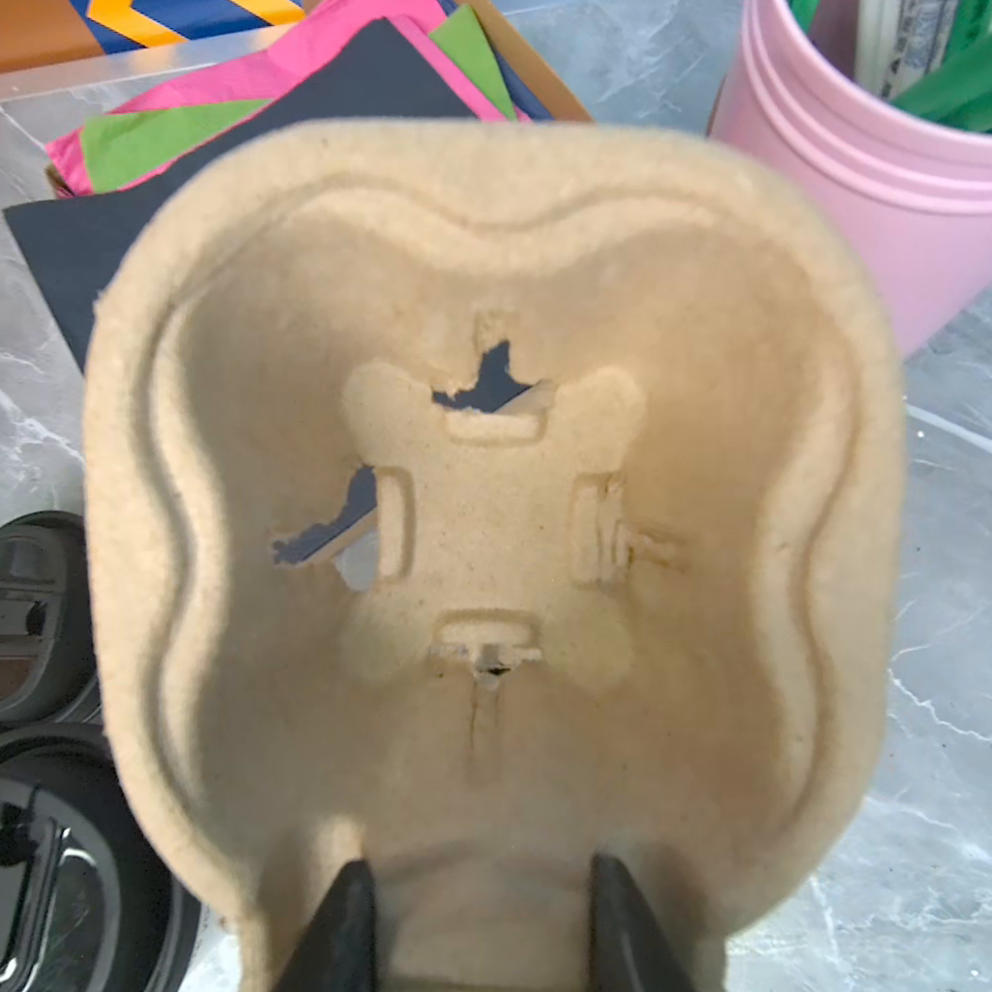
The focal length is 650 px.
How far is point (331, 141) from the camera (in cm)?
7.8
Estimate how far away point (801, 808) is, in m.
0.084
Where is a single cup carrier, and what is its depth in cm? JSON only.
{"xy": [480, 520], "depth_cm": 12.8}
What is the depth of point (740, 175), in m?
0.078
